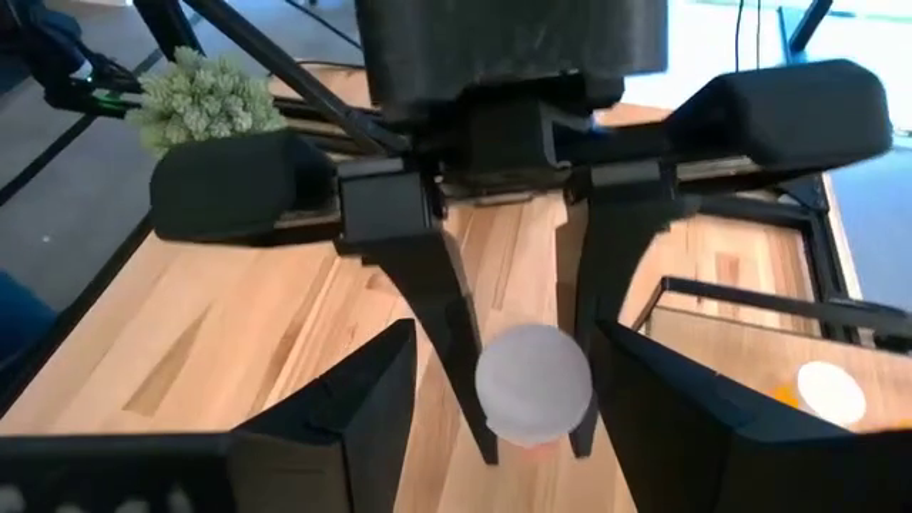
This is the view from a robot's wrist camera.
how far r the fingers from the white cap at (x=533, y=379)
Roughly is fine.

11 mm.

